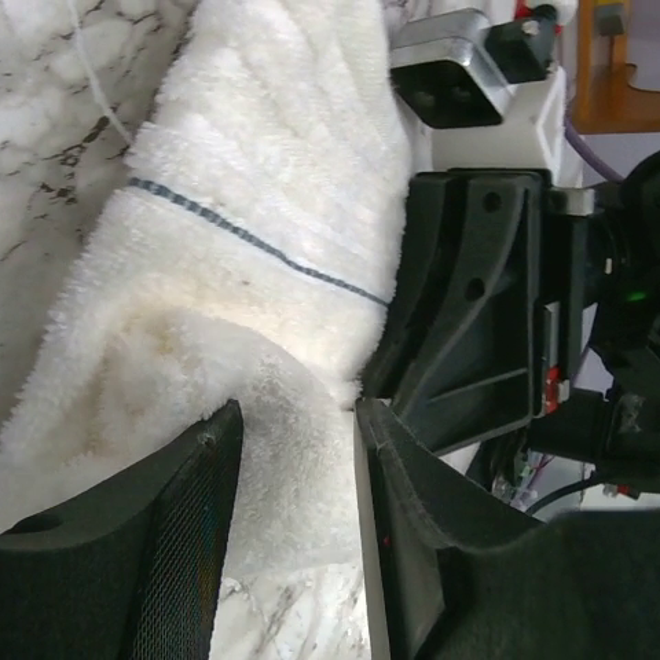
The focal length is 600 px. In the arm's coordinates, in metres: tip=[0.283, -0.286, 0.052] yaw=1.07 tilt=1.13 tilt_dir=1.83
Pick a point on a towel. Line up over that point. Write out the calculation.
Towel: at (227, 294)
Going straight down, the gripper lands at: (272, 406)
Offset right in the image ≈ 0.003 m
Offset up in the image ≈ 0.027 m
Image right, in the arm's axes = (cos(yaw), sin(yaw)) = (cos(1.07), sin(1.07)) = (0.480, 0.877)
Image up, in the arm's axes = (-sin(yaw), cos(yaw)) = (-0.877, 0.480)
Move = offset right * image right + offset up * image up = 0.003 * (0.480, 0.877) + 0.027 * (-0.877, 0.480) = (-0.022, 0.016) m
Goal = tip + move = (0.283, -0.286) + (-0.022, 0.016) = (0.261, -0.270) m
Distance to move = sqrt((-0.022)^2 + 0.016^2) = 0.027 m
Lined up to begin with (within 0.02 m)? 0.027 >= 0.02, so no
